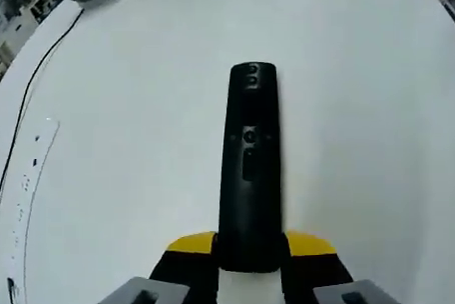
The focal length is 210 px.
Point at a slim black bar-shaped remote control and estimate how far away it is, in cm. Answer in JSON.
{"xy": [248, 241], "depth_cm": 10.2}
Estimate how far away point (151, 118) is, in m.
0.167
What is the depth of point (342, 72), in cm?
17.8
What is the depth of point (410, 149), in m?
0.142
